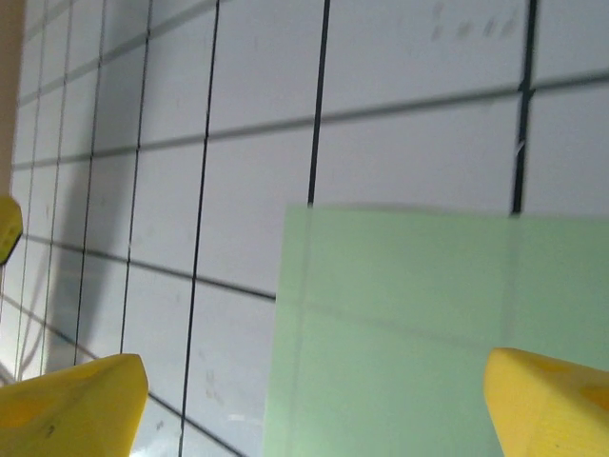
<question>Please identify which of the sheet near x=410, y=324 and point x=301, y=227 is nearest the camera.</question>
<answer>the sheet near x=410, y=324</answer>
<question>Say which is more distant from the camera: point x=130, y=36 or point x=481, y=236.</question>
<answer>point x=130, y=36</answer>
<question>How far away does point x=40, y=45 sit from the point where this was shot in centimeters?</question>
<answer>53 centimeters</answer>
